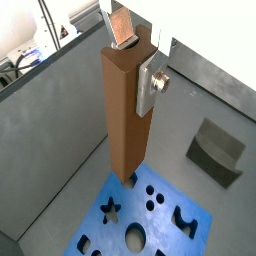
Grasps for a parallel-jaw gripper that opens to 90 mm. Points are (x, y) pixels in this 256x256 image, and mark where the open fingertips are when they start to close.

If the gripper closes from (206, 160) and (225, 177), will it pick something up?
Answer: No

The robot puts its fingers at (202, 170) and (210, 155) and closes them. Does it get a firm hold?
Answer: Yes

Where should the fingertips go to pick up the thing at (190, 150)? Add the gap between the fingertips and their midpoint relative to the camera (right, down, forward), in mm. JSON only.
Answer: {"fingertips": [[211, 178], [219, 159]], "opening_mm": 52, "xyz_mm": [232, 77, 399]}

